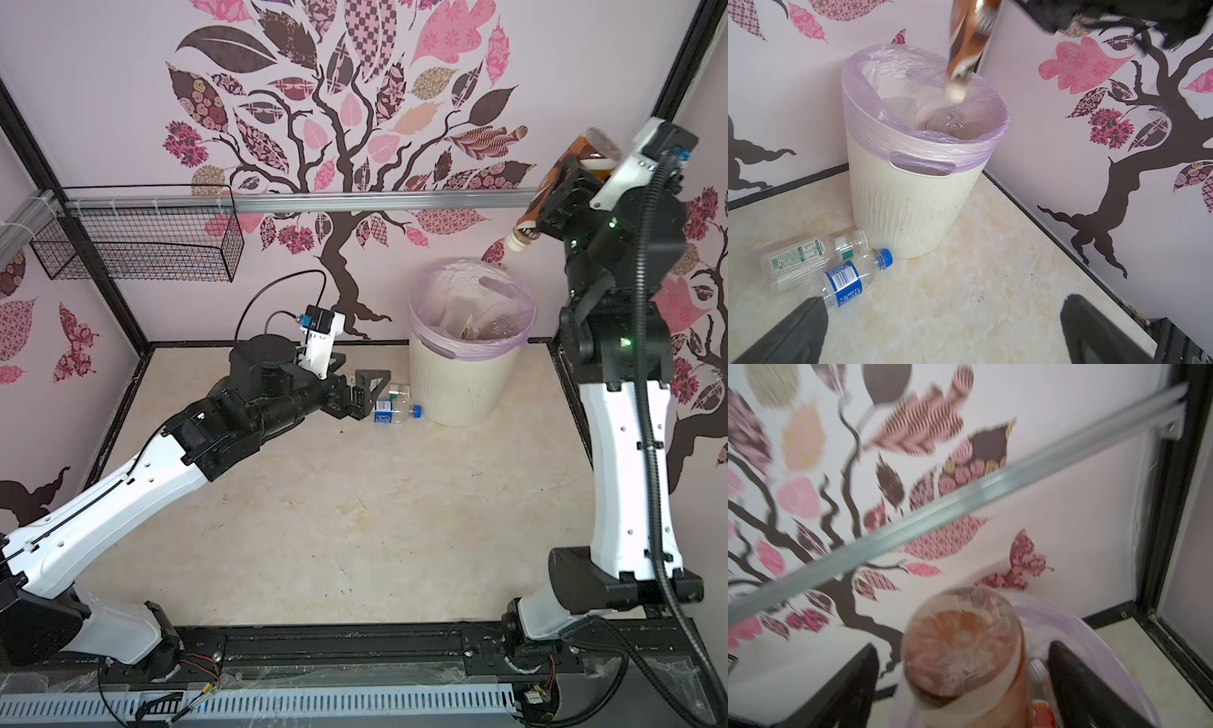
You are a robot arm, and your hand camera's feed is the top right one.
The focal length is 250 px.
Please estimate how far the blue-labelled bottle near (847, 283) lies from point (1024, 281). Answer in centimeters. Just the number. 36.4
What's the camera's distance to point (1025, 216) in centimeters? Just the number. 70.3
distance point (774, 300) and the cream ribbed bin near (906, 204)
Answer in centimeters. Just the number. 26.5
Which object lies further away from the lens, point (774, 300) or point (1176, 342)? point (1176, 342)
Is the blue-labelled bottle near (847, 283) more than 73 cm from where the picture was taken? No
